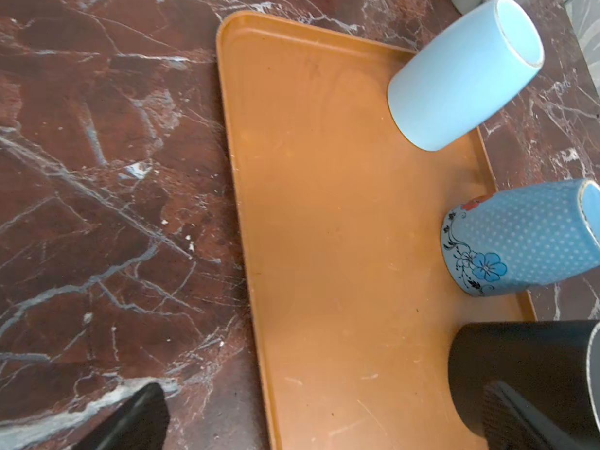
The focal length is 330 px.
The direction from the orange tray at (360, 306) to the white-dotted blue ceramic mug at (532, 235) in the image: down or up?
[A] up
[B] down
A

Imagine someone sliding the white-dotted blue ceramic mug at (532, 235) over to the orange tray at (360, 306). Right or left, in the image?
[A] right
[B] left
B

